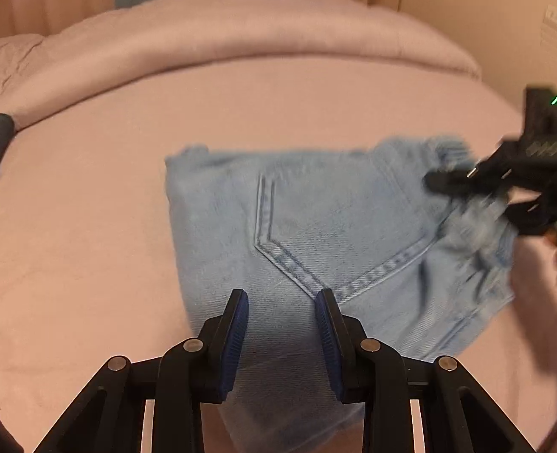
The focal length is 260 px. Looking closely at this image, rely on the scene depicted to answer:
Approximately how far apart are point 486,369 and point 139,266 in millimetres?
254

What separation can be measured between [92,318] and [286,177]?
16.2 centimetres

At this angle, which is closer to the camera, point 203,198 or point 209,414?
point 209,414

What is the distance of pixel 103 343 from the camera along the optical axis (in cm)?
12.7

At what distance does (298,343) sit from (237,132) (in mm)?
217

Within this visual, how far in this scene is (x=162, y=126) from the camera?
26.9cm

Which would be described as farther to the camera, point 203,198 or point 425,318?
point 203,198

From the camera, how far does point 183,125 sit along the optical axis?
270mm

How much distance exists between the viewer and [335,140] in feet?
0.85

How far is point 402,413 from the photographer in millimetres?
45

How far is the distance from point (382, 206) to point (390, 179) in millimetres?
24

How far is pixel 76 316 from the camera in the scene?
0.14 metres

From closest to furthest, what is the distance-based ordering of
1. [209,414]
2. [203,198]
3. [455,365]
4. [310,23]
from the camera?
[455,365], [209,414], [203,198], [310,23]

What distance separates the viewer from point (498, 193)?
12.5cm

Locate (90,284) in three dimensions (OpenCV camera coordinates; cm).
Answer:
(-13.6, 4.1, 15.1)

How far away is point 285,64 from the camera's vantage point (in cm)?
39.0

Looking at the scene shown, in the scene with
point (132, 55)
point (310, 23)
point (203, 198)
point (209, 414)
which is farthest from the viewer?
point (310, 23)

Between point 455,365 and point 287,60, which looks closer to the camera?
point 455,365

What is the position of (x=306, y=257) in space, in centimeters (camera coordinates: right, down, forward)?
(1.4, 1.6, 13.6)

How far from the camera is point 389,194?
0.16m

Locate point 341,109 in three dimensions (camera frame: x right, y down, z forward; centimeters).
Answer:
(7.9, -14.7, 30.3)

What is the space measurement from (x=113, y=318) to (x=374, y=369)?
0.15m

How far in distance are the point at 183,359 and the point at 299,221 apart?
0.10 metres
